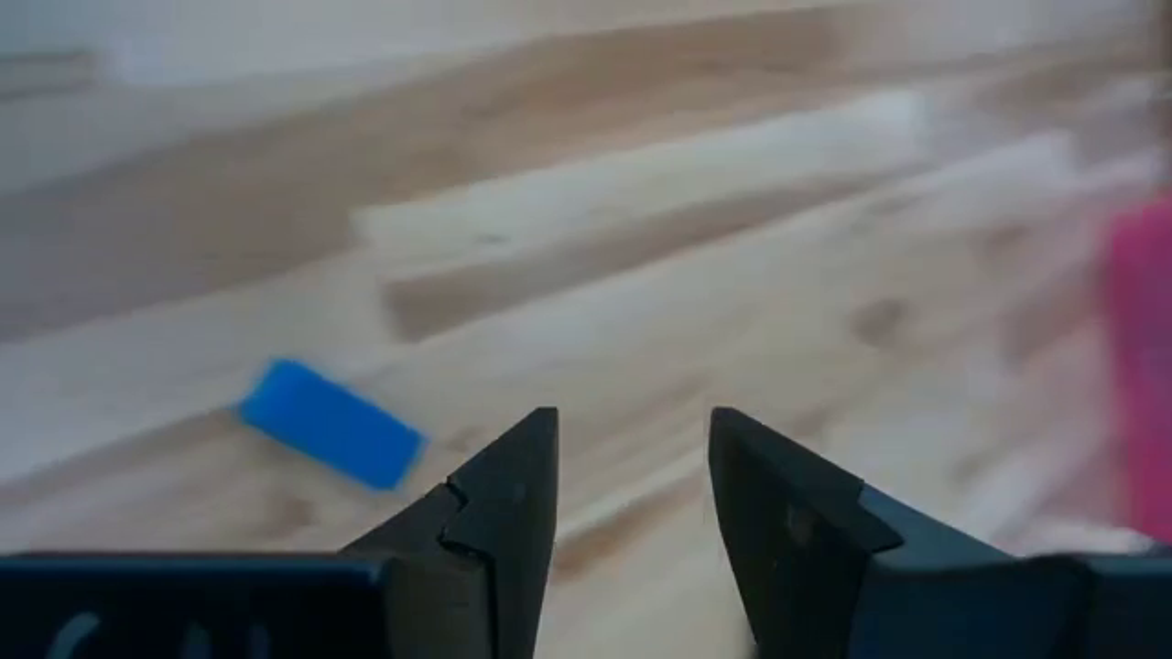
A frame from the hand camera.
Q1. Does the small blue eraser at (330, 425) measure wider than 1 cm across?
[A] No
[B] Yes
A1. [B]

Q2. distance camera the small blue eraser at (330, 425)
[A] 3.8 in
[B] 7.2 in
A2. [B]

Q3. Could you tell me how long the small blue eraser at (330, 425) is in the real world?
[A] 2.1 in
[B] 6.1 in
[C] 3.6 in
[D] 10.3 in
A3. [A]

